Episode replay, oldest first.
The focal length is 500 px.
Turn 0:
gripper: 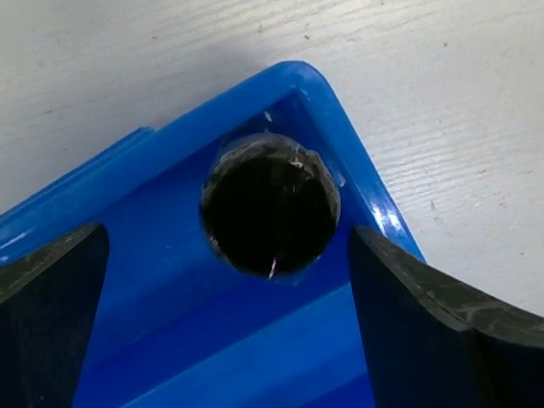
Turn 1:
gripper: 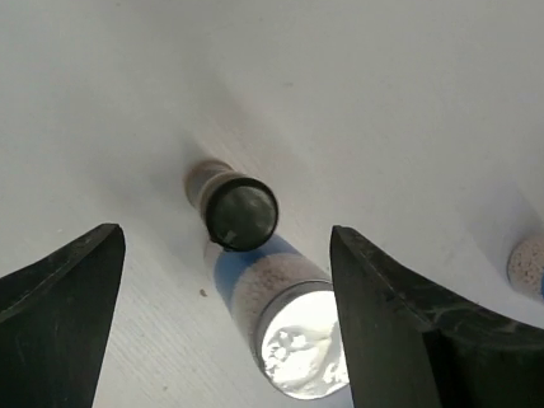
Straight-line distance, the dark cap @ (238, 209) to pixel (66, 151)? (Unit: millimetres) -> 145
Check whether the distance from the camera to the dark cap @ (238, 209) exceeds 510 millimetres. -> No.
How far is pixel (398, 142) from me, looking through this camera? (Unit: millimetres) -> 404
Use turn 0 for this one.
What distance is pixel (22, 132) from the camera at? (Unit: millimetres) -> 239
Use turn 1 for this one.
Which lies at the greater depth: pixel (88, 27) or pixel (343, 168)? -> pixel (343, 168)
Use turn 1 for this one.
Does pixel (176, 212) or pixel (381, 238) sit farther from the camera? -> pixel (381, 238)
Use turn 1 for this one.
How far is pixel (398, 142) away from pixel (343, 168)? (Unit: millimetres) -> 51
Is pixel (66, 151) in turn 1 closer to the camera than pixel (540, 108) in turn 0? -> No.
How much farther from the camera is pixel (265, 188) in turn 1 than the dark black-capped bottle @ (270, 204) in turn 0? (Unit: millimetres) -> 122
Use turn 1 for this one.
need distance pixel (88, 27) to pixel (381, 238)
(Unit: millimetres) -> 274
